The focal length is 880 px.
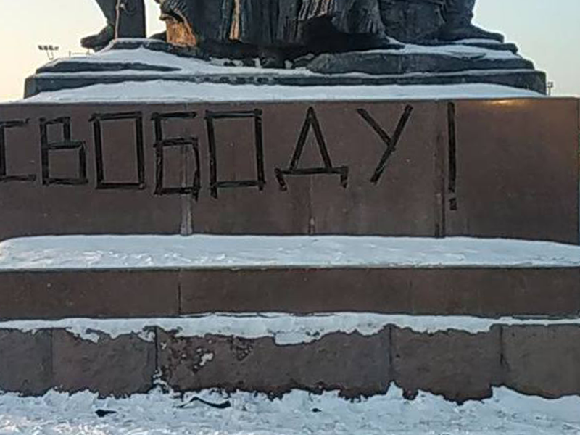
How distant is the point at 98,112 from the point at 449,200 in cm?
212

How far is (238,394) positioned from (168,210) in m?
1.24

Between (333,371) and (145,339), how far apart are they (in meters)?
0.98

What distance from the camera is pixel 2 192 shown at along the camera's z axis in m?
5.20

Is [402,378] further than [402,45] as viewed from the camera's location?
No

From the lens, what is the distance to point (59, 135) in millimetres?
5222

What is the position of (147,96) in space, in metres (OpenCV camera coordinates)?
(-0.87, -0.74, 5.35)

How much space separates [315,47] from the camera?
606 centimetres

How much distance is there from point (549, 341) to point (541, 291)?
0.85 ft

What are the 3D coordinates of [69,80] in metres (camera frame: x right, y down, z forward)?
(-1.43, -0.89, 5.71)

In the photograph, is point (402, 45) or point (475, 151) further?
point (402, 45)

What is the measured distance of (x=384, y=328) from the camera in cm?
453

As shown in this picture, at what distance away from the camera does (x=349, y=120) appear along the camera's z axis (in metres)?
5.15

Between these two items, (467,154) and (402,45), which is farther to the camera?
(402,45)

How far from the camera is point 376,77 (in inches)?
225

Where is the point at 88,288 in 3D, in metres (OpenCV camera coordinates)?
(-1.06, 0.37, 4.62)

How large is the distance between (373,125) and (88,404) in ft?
7.31

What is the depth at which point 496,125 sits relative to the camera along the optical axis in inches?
202

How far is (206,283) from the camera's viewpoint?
4622 millimetres

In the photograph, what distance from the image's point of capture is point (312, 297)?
4.62 m

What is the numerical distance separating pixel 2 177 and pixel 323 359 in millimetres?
2221
